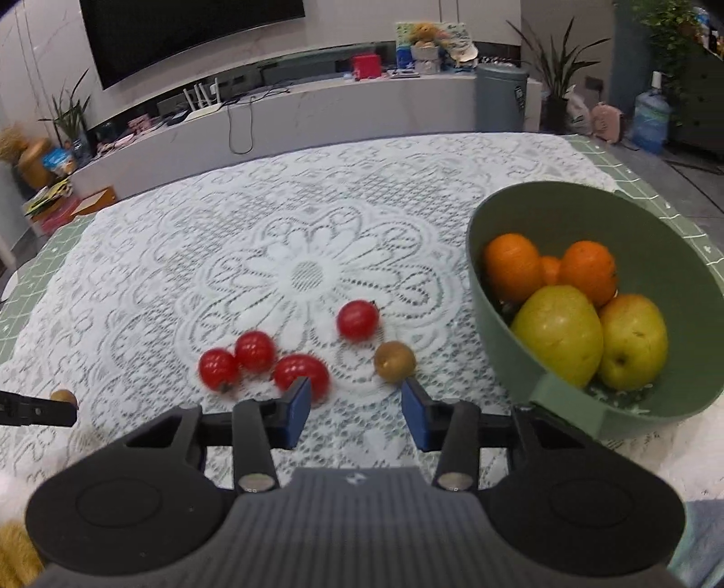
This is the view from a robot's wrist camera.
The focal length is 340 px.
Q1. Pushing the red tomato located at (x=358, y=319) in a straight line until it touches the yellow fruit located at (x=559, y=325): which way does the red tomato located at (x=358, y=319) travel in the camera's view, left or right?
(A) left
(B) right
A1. B

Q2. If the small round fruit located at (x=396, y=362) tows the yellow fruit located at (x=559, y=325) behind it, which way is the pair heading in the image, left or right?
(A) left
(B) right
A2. A

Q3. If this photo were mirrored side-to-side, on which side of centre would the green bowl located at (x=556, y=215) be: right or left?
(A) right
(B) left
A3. B

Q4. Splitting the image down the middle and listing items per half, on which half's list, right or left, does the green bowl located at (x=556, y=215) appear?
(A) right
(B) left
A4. A

